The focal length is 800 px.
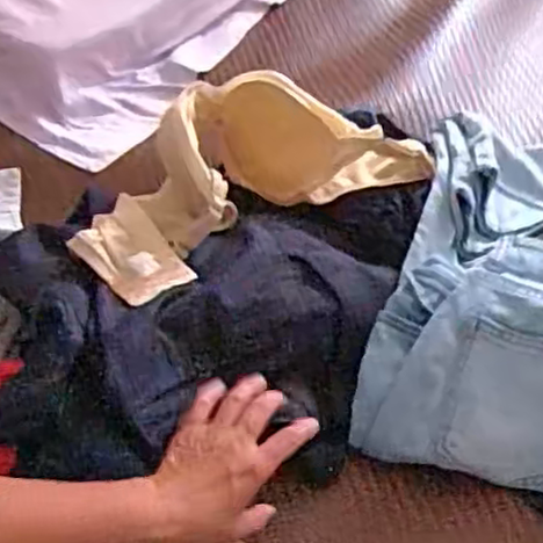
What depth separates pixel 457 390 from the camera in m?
0.644

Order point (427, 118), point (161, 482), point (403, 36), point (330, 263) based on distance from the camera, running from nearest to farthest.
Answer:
point (161, 482) → point (330, 263) → point (427, 118) → point (403, 36)

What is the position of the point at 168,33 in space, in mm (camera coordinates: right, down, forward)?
(-134, -305, 1074)

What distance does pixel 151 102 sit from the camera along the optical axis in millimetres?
1033

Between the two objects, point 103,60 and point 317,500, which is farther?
point 103,60

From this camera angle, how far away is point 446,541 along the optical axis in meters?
0.619

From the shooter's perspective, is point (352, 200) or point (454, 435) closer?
point (454, 435)

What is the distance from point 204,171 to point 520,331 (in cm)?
31.2

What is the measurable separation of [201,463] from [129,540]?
2.91 inches

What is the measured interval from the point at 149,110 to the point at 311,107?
11.68 inches

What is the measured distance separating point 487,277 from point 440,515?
204mm

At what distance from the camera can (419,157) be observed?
85.1 cm

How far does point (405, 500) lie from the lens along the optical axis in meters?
0.635

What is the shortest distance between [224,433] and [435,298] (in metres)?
0.233

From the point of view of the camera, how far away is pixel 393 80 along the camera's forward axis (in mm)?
1060

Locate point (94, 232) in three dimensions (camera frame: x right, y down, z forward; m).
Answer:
(-0.158, -0.034, 0.715)

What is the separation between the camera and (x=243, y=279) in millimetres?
698

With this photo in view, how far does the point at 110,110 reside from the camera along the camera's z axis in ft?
3.310

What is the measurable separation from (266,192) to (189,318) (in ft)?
0.740

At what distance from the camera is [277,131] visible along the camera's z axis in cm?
82.1

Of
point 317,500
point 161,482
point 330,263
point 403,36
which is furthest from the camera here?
point 403,36

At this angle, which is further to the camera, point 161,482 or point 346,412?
point 346,412

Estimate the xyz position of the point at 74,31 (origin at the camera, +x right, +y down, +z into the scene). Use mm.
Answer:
(-238, -285, 994)
